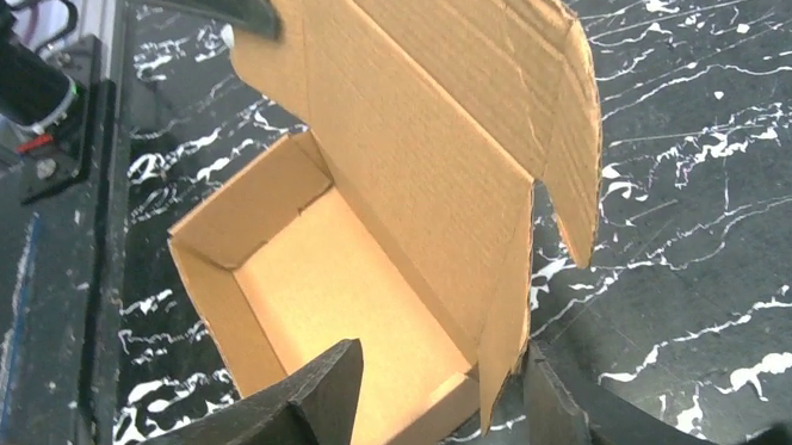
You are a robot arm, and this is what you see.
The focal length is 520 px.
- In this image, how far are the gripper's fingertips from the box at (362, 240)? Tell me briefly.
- Around 0.187 m to the box.
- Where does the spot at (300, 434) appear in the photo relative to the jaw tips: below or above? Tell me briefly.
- The spot at (300, 434) appears below the jaw tips in the photo.
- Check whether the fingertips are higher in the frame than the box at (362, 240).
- No.
